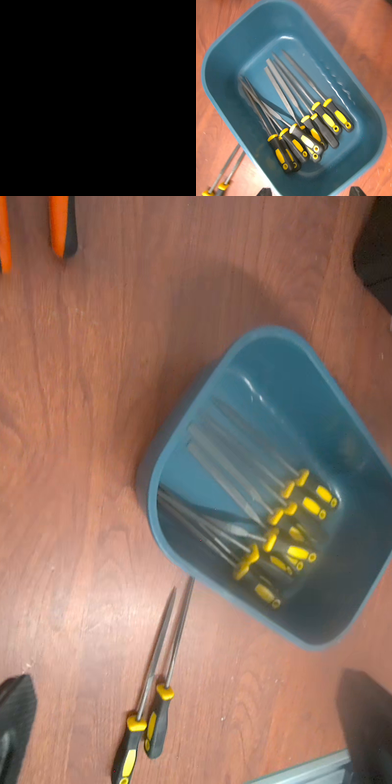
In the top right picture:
Q: Would a 90 mm slot accommodate the storage box near (223, 71) widthwise? Answer in JSON.
A: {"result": false}
Q: How long would the storage box near (223, 71) be if I held it up to a ruler? [millimetres] Answer in JSON.
A: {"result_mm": 246}
